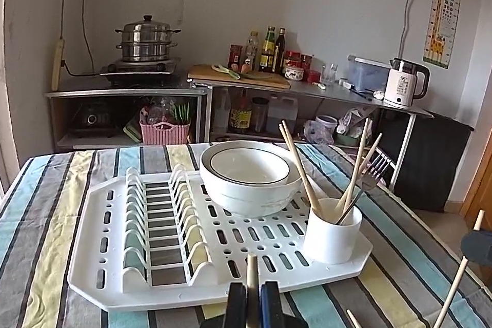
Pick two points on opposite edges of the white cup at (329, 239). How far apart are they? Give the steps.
Physical span ~ 7.0 cm
Endpoints: (324, 263), (336, 212)
Span in pixels = sqrt((336 - 324)**2 + (263 - 212)**2) = 52 px
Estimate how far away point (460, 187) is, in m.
1.93
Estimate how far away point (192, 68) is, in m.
1.34
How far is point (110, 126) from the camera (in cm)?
134.9
